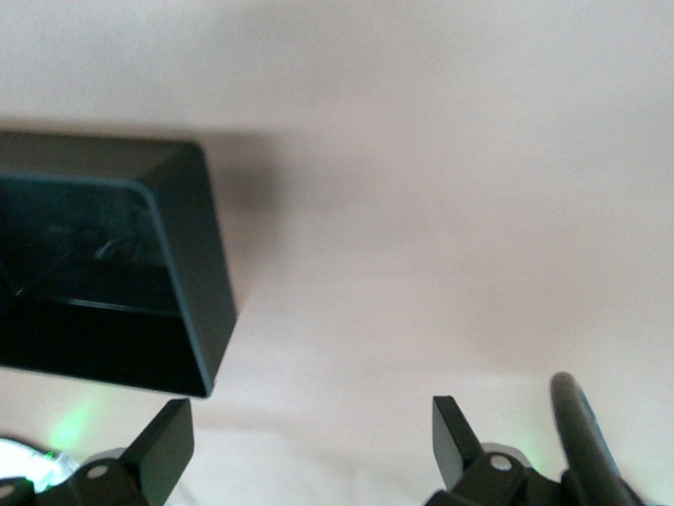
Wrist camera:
Question: The black box @ x=116, y=292 is how far from the camera?
Answer: About 48.6 centimetres.

Question: Should the end effector go left or right so it's aligned with the black box @ x=116, y=292?
Answer: Left.

